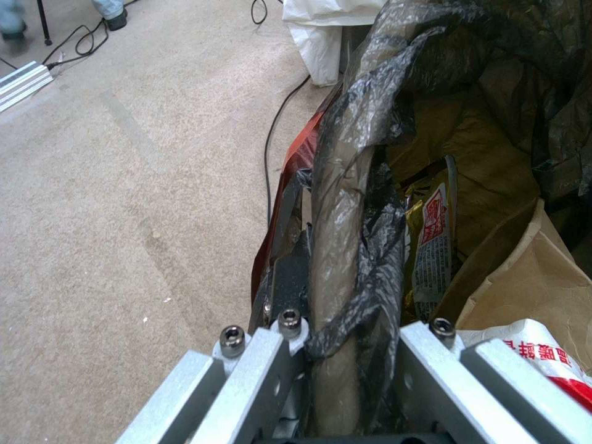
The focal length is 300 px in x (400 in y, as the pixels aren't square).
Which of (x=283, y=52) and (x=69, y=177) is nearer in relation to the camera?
(x=69, y=177)

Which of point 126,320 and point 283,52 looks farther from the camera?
point 283,52

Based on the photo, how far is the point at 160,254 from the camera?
1.777 ft

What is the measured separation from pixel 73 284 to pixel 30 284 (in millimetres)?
82

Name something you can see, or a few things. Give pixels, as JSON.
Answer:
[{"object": "red label", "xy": [435, 213]}]

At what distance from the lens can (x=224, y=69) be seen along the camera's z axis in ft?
3.097

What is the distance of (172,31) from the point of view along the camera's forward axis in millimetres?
1176

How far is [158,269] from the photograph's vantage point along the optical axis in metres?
0.523

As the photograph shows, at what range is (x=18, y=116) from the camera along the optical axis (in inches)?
35.41

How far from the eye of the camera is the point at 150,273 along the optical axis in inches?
20.45

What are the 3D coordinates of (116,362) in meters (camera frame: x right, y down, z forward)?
(-0.257, 0.149, 0.432)

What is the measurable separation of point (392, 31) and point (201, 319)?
1.359ft

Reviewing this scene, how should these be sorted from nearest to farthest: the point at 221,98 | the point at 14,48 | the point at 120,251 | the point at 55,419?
the point at 55,419 → the point at 120,251 → the point at 221,98 → the point at 14,48

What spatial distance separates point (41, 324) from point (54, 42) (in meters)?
1.217

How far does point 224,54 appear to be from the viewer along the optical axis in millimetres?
1008

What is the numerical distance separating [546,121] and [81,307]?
0.607 m

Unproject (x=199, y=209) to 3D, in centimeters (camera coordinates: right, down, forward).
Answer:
(-18.9, -2.2, 59.9)

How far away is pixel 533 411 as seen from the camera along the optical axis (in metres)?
0.069
